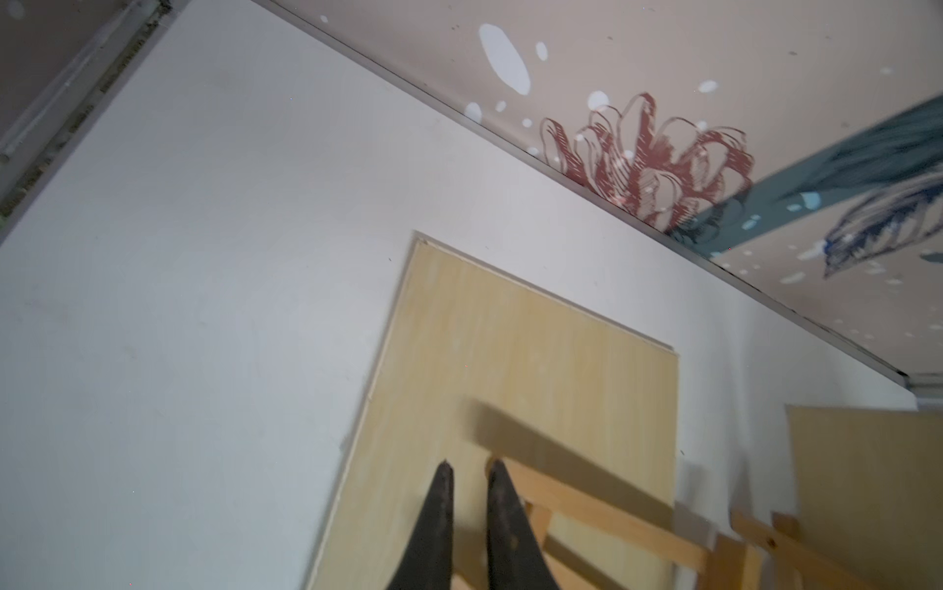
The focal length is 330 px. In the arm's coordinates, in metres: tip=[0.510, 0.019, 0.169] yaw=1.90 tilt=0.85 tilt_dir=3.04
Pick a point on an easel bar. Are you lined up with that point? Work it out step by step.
Easel bar: at (586, 506)
Going straight down, the gripper lands at: (377, 427)
Gap right in the picture ≈ 0.140 m
Gap up in the picture ≈ -0.051 m
Picture right, in the arm's axes = (cos(yaw), sin(yaw)) = (cos(1.90), sin(1.90)) = (-0.323, 0.946)
Picture up, in the arm's axes = (-sin(yaw), cos(yaw)) = (-0.946, -0.323)
Move = gap right × picture right + gap up × picture up = 0.140 × (-0.323, 0.946) + (-0.051) × (-0.946, -0.323) = (0.003, 0.149) m
New position = tip + move = (0.510, 0.019) + (0.003, 0.149) = (0.513, 0.168) m
Length of the move = √(0.003² + 0.149²) = 0.149 m
Lined up (within 0.02 m)? 0.149 ≥ 0.02, so no
